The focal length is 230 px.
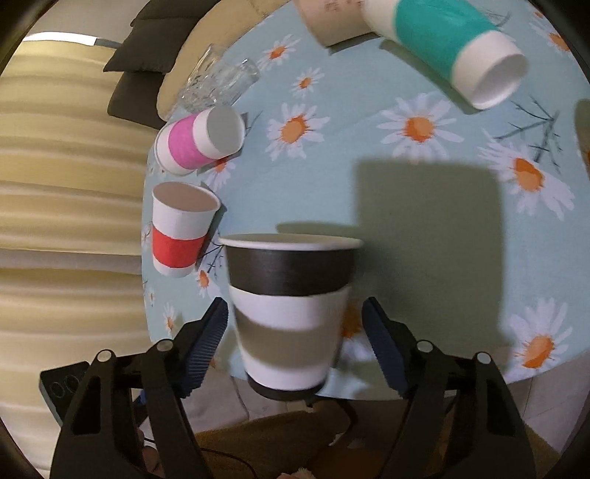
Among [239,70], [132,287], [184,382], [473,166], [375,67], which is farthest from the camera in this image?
[132,287]

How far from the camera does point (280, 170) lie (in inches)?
7.17

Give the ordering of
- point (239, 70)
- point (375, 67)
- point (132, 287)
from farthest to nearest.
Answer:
point (132, 287)
point (239, 70)
point (375, 67)

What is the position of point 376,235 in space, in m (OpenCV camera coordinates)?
(0.051, -0.005, 0.130)

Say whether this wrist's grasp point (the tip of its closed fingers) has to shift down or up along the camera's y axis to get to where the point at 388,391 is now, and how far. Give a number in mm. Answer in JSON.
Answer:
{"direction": "down", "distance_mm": 58}

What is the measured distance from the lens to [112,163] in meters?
0.725

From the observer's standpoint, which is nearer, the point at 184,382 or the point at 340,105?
the point at 184,382

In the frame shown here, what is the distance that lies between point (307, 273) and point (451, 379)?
0.073 meters

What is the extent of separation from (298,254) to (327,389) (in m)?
0.117

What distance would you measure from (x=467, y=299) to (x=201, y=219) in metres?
0.218

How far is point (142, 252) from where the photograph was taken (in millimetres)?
434

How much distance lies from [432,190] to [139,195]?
107.3 cm

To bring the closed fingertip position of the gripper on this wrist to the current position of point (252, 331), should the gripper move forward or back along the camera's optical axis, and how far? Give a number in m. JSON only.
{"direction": "back", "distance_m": 0.024}

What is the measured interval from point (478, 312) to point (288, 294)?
10.4cm

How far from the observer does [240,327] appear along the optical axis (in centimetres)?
11.2

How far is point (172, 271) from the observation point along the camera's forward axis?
22.5cm

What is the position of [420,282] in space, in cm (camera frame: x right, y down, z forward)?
(7.2, 2.1, 11.1)

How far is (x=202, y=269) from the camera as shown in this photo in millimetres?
251

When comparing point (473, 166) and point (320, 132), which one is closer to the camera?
point (473, 166)

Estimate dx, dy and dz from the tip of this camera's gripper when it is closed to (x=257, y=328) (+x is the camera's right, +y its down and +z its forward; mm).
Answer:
(-17, 3, -27)

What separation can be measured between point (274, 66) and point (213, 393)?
1045 mm

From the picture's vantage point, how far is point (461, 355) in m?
0.089

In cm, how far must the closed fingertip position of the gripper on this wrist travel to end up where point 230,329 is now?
11.6

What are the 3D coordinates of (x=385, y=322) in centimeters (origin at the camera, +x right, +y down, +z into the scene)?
(4.0, 3.3, 8.7)

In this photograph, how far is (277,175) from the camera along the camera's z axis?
18.4 centimetres

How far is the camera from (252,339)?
4.18 inches

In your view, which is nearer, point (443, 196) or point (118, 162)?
point (443, 196)
